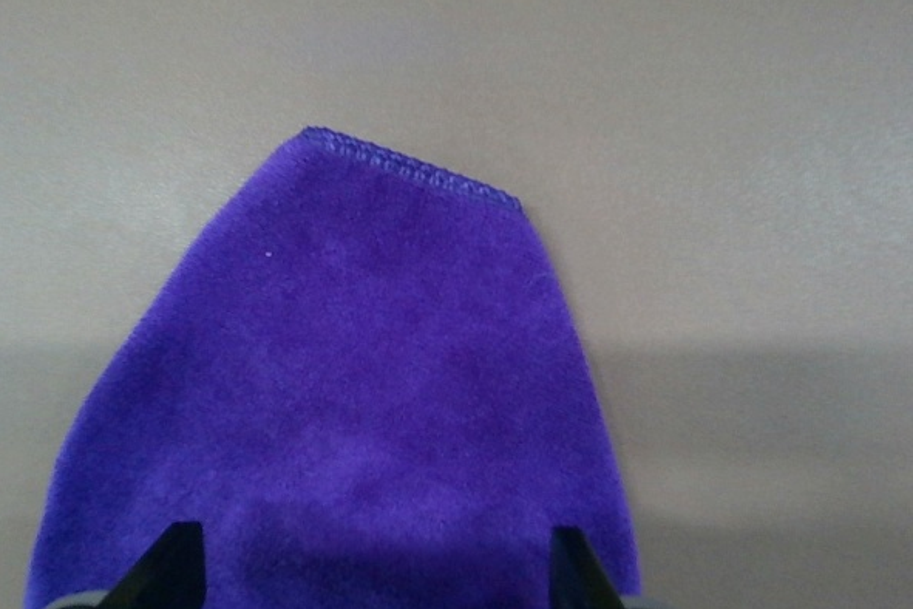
How far in front of the end effector tip, along its axis, is the cloth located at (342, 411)? Reply in plain English.
=> The cloth: 1.5 cm.
Should the end effector go left or right so it's aligned with the cloth? Reply in plain English.
=> I'd say left.
In the image, to point at the cloth, up or down for the end effector? Reply in plain English.
=> Up, toward the cloth.
